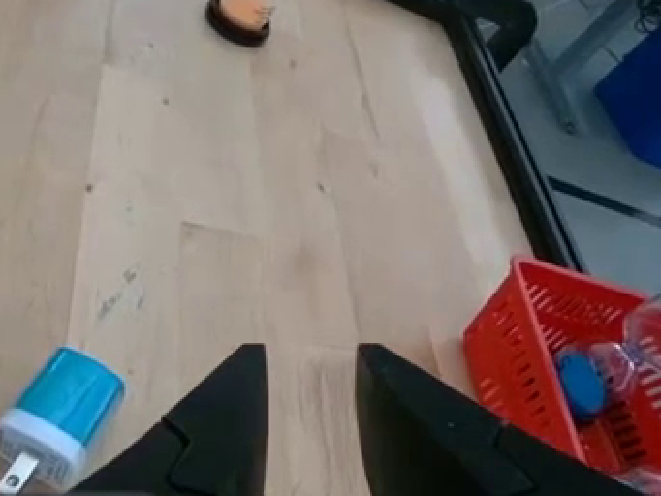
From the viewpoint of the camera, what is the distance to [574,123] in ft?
9.04

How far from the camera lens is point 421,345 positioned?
33.8 cm

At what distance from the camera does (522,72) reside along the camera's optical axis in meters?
2.89

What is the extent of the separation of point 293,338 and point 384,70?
27.6 cm

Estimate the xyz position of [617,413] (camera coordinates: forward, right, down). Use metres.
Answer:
(0.363, 0.155, 0.091)

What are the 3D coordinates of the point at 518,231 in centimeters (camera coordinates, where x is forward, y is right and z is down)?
(45.7, 12.9, -1.1)

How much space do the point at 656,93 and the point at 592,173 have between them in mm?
582

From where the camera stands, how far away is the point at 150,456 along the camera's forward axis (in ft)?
0.21

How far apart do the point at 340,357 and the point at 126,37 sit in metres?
0.22

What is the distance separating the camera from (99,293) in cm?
25.4

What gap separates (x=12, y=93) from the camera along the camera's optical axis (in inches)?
11.42

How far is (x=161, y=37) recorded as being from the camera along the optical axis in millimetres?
377

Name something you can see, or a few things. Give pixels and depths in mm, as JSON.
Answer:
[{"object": "blue-white plug", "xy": [57, 417], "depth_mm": 187}]

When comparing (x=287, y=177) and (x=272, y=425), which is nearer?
(x=272, y=425)

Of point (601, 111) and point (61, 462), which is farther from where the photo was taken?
point (601, 111)

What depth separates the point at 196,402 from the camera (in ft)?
0.26

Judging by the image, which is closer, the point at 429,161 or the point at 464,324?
the point at 464,324

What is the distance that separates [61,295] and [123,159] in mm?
87
